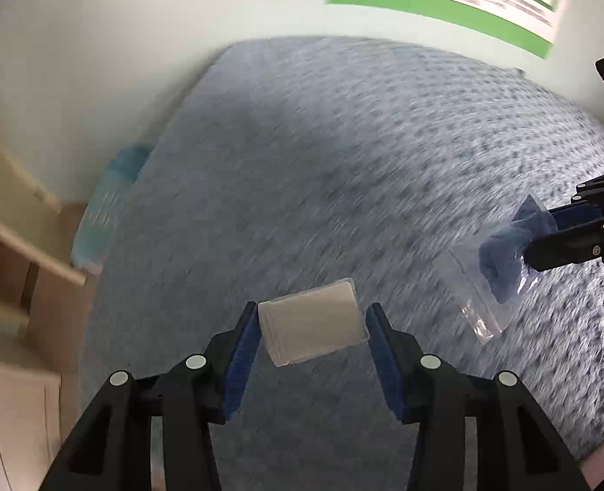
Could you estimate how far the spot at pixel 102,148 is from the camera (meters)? It's 0.741 meters away.
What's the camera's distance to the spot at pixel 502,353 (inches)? I'd say 6.6 inches.
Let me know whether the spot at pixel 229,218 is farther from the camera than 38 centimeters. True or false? false
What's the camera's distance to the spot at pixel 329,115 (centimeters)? 30.3 centimeters or so.
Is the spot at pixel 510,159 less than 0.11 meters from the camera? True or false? false
